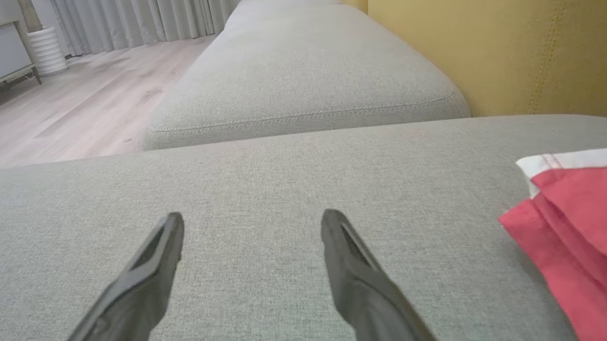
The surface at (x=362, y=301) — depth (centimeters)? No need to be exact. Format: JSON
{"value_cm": 8}
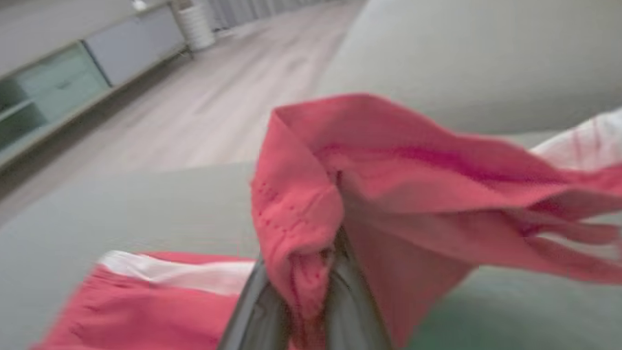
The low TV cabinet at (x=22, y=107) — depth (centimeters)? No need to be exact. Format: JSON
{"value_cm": 171}
